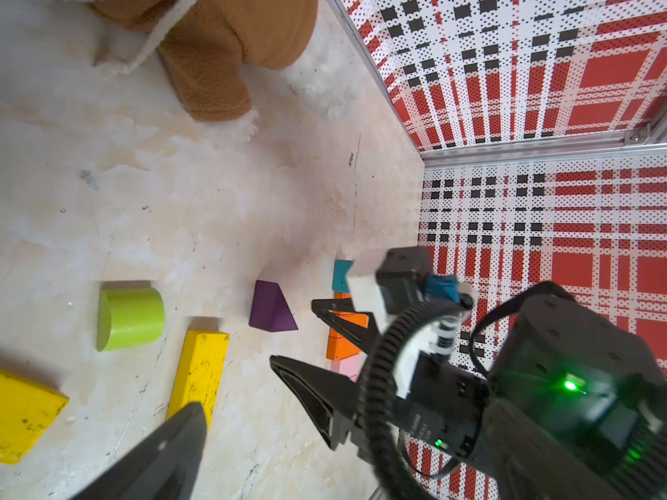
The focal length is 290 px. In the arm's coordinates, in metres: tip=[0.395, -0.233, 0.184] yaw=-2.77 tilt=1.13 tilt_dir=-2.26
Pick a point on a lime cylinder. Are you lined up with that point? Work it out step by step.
Lime cylinder: at (130, 309)
Going straight down, the gripper lands at: (117, 346)
Offset right in the image ≈ 0.005 m
Offset up in the image ≈ 0.019 m
Image right, in the arm's axes = (cos(yaw), sin(yaw)) = (cos(-2.77), sin(-2.77)) = (-0.932, -0.363)
Image up, in the arm's axes = (-sin(yaw), cos(yaw)) = (0.363, -0.932)
Move = offset right × image right + offset up × image up = 0.005 × (-0.932, -0.363) + 0.019 × (0.363, -0.932) = (0.002, -0.020) m
New position = tip + move = (0.395, -0.233) + (0.002, -0.020) = (0.397, -0.253) m
Distance to move = √(0.002² + (-0.020)²) = 0.02010 m
Lined up (within 0.02 m)? 0.02010 ≥ 0.02, so no
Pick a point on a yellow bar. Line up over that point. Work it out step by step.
Yellow bar: at (196, 379)
Going straight down, the gripper lands at: (117, 346)
Offset right in the image ≈ 0.049 m
Offset up in the image ≈ -0.036 m
Image right, in the arm's axes = (cos(yaw), sin(yaw)) = (cos(-2.77), sin(-2.77)) = (-0.932, -0.363)
Image up, in the arm's axes = (-sin(yaw), cos(yaw)) = (0.363, -0.932)
Move = offset right × image right + offset up × image up = 0.049 × (-0.932, -0.363) + (-0.036) × (0.363, -0.932) = (-0.059, 0.016) m
New position = tip + move = (0.395, -0.233) + (-0.059, 0.016) = (0.336, -0.217) m
Distance to move = √((-0.059)² + 0.016²) = 0.061 m
Lined up before moving (within 0.02 m)? 0.061 ≥ 0.02, so no
